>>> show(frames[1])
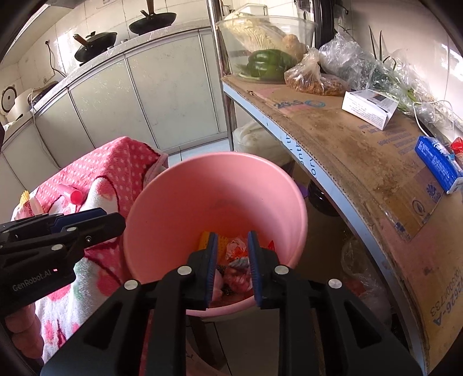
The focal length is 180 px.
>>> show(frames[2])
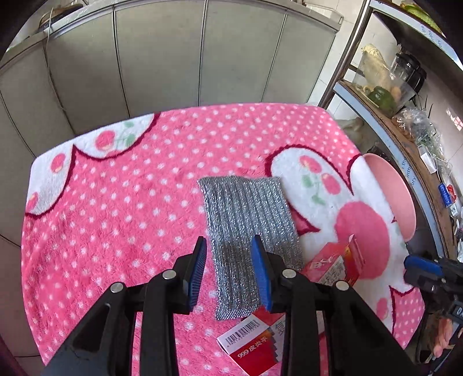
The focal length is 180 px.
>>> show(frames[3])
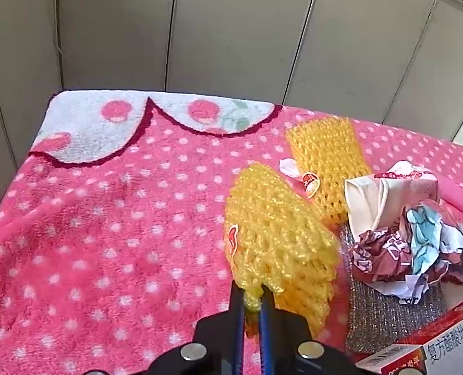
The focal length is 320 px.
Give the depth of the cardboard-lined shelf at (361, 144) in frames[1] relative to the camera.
14.4 cm

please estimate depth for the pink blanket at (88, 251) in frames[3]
17.9 cm

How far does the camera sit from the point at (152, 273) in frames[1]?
19.1 cm

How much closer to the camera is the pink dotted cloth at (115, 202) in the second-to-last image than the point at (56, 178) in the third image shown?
6.2 cm

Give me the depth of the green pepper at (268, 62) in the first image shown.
29.4 cm

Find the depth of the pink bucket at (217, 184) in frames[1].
30.5 cm

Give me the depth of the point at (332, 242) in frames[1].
45.0 cm

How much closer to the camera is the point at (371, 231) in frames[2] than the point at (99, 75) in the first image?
40.5 cm

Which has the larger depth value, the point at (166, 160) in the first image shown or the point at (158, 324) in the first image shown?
The point at (166, 160) in the first image shown

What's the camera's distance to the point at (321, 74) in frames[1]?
24.5 cm

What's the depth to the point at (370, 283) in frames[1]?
22.5 cm

